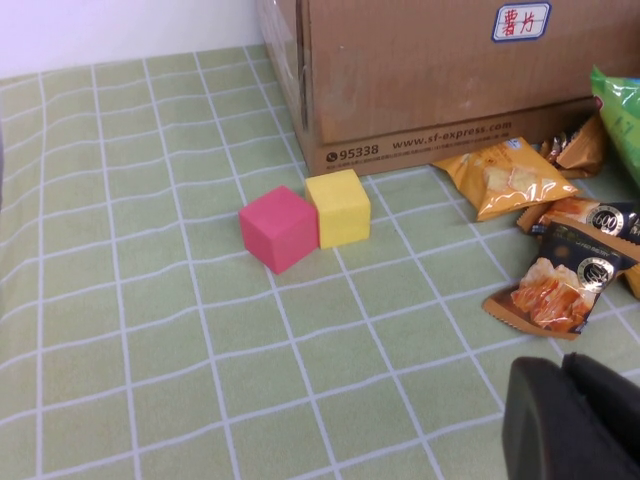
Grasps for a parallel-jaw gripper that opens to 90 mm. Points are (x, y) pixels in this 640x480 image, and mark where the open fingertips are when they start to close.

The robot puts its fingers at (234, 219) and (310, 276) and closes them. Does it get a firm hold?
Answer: Yes

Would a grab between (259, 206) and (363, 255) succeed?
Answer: Yes

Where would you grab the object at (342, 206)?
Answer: [[258, 267], [372, 221]]

